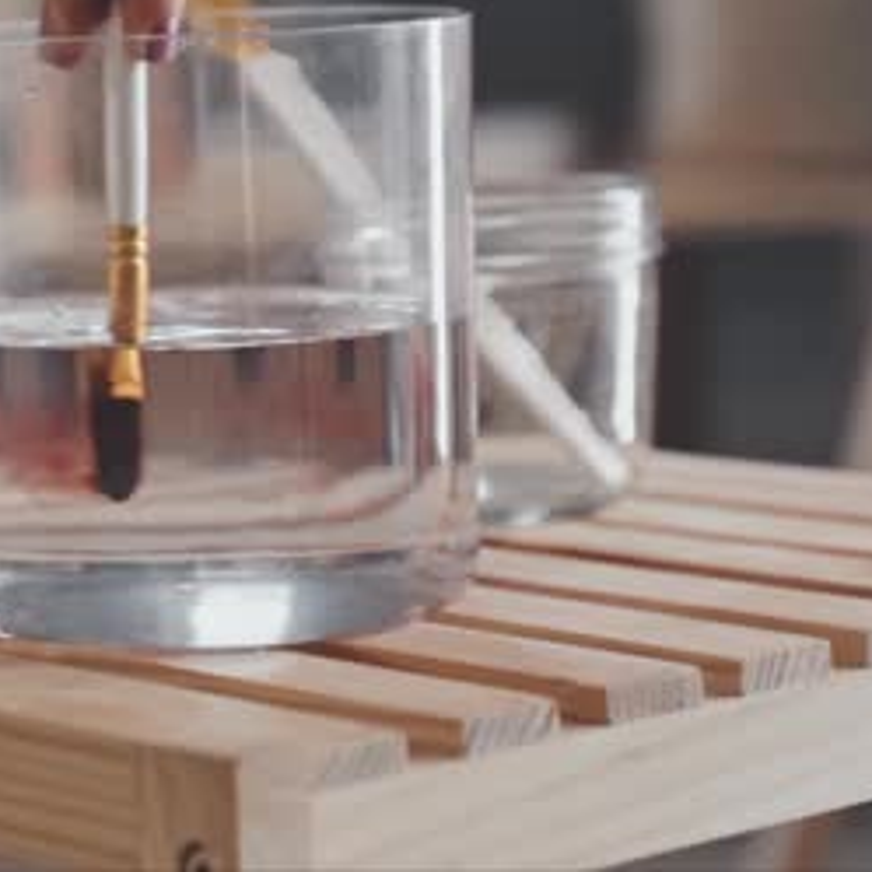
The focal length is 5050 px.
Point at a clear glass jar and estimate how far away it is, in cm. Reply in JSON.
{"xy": [225, 341], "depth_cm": 121.5}
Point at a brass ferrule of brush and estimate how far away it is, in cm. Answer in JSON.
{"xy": [127, 313], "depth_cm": 122.6}
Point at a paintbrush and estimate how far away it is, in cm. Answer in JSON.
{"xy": [365, 190], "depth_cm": 123.3}
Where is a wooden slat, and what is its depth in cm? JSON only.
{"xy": [390, 649], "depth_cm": 121.6}
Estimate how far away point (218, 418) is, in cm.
120.6
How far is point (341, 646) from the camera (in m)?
1.227
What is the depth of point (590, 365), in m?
1.445
